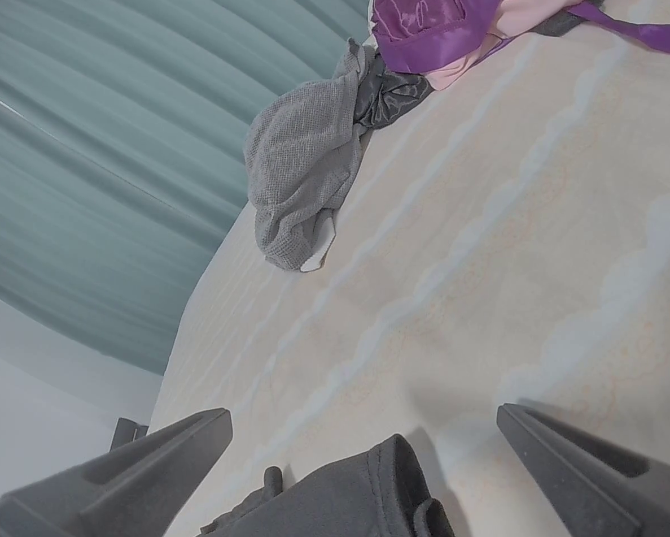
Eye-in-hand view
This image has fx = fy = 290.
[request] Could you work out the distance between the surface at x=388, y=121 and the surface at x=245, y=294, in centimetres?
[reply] 32.7
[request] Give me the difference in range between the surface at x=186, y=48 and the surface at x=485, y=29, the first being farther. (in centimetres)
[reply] 85.8
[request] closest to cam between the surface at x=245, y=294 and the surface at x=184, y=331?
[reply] surface at x=245, y=294
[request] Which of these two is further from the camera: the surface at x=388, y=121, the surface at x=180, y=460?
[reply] surface at x=388, y=121
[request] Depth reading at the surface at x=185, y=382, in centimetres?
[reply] 58.9
